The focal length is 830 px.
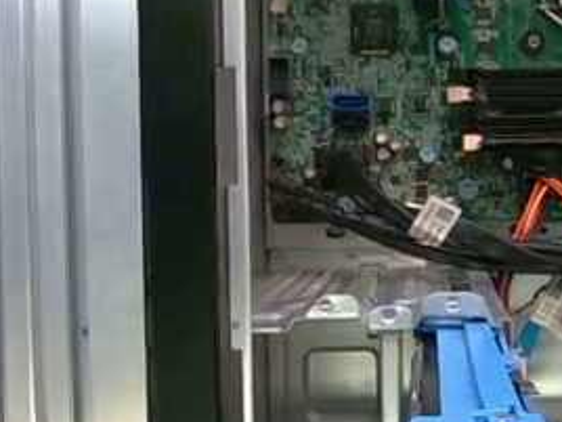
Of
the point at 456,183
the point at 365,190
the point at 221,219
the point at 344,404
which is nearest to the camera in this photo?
the point at 221,219

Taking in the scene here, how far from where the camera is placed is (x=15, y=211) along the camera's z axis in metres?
0.418

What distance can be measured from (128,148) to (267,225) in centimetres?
7.9

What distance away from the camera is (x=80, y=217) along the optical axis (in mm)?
414

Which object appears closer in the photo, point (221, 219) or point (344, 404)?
point (221, 219)

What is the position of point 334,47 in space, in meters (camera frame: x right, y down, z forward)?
(0.024, -0.073, 0.370)

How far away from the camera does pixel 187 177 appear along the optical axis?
222 millimetres

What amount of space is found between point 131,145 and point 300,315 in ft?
0.628

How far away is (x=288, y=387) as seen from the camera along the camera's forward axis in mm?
395

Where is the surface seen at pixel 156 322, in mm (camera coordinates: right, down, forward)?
(-32, 29, 225)

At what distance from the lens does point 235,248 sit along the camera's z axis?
0.751 feet

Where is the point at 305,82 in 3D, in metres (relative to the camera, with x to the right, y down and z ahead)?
(0.011, -0.057, 0.372)

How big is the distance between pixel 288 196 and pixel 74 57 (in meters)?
0.137

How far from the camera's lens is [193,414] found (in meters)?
0.226

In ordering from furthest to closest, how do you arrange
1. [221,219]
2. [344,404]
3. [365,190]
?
1. [344,404]
2. [365,190]
3. [221,219]

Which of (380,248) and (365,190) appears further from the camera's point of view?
(380,248)

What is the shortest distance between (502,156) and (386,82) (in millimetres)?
61

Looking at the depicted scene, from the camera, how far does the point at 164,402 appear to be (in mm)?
226

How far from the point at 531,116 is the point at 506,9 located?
0.050 metres

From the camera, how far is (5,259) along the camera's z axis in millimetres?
420

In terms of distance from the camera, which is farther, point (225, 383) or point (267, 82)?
point (267, 82)

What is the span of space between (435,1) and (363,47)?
6.8 centimetres

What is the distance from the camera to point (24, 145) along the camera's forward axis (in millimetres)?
416
